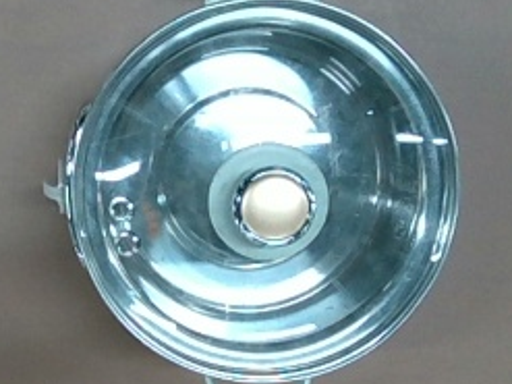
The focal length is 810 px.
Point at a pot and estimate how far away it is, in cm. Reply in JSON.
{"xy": [256, 187], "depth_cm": 45.2}
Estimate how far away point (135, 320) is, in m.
0.512
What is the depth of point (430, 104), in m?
0.500
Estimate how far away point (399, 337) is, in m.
0.642
